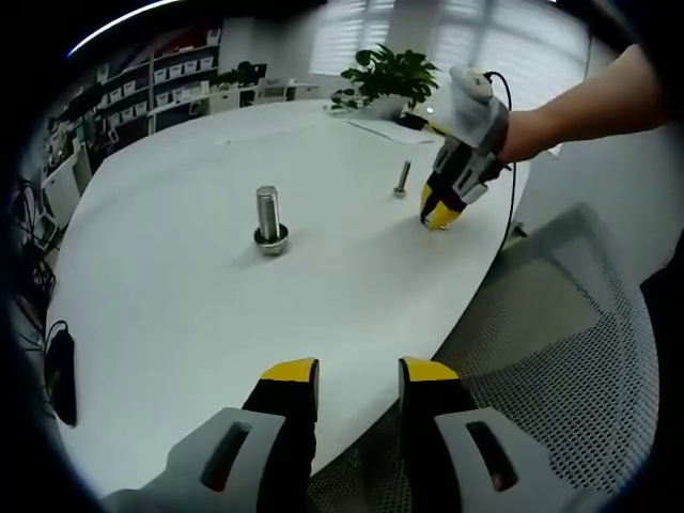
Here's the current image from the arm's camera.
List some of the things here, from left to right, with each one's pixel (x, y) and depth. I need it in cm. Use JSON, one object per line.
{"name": "silver metal bolt", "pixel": [270, 236], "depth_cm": 20.9}
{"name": "green potted plant", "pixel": [385, 80], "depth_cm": 71.1}
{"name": "silver metal bolt", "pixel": [399, 191], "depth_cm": 33.4}

